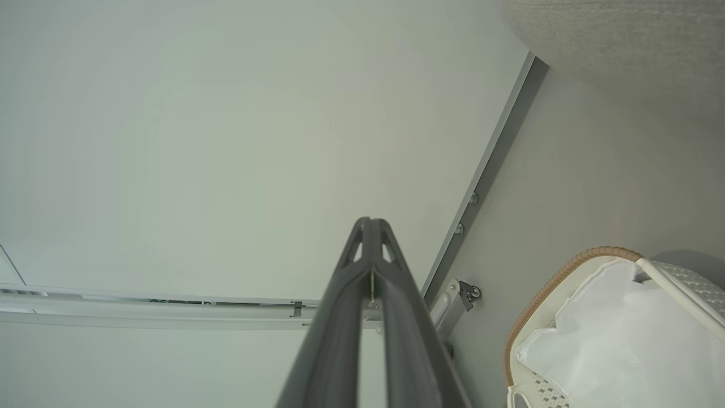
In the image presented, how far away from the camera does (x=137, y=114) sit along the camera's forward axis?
52.4 cm

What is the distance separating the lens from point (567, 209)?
20.62 inches

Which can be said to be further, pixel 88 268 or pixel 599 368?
pixel 88 268

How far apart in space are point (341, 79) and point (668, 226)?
1.886 ft

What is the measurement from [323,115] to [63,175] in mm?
573

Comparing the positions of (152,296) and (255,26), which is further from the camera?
(152,296)

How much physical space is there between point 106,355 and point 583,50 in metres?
0.951

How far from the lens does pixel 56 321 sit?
24.24 inches

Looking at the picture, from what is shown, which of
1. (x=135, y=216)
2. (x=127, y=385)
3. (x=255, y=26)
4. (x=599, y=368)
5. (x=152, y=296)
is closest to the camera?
(x=599, y=368)

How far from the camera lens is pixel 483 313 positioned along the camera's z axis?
0.729 m

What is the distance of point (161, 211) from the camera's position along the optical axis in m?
0.643

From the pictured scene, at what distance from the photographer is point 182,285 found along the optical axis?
78.0 cm

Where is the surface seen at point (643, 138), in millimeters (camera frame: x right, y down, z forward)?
(429, -99, 407)

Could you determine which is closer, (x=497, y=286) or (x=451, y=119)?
(x=451, y=119)

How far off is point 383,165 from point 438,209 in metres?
0.210

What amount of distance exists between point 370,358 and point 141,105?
2.562 ft

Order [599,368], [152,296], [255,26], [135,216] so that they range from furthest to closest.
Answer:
[152,296]
[135,216]
[255,26]
[599,368]

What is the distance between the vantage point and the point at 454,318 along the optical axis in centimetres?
83.8

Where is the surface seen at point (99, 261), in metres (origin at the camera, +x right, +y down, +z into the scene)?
(-0.687, 0.152, 0.694)

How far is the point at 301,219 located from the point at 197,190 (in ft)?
0.811

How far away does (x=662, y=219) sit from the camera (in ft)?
1.225

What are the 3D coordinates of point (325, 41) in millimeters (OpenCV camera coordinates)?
(-70, -301, 511)

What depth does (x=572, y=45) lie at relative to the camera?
21.7cm
